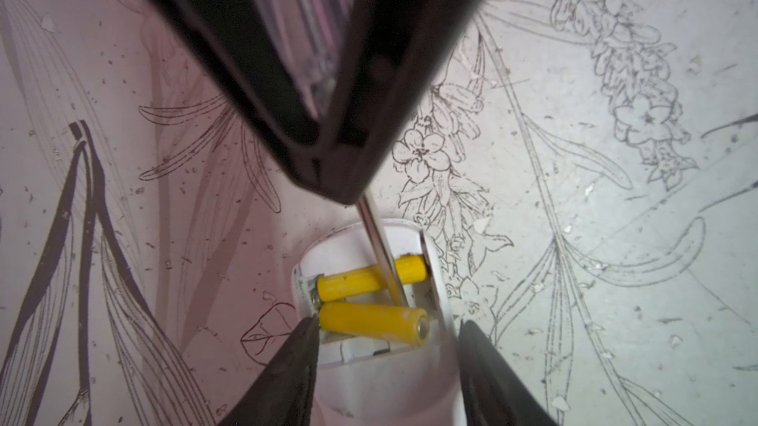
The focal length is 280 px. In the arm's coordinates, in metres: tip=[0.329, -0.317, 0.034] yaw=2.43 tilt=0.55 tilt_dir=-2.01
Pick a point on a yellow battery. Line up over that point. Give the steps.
Yellow battery: pixel (389, 323)
Where the gripper would land: (384, 339)
Gap right in the image ~ 0.003 m
Gap up in the image ~ 0.007 m
Image right, in the arm's axes = (cos(yaw), sin(yaw)) = (cos(2.43), sin(2.43)) = (-0.757, 0.653)
Image up, in the arm's axes = (-sin(yaw), cos(yaw)) = (-0.653, -0.757)
Move = gap right * image right + gap up * image up = 0.003 * (-0.757, 0.653) + 0.007 * (-0.653, -0.757) = (-0.007, -0.003) m
Goal = tip + move = (0.329, -0.317) + (-0.007, -0.003) = (0.322, -0.320) m
Length of the move = sqrt((-0.007)**2 + (-0.003)**2) = 0.008 m
Already lined up (within 0.02 m)? 0.008 < 0.02, so yes
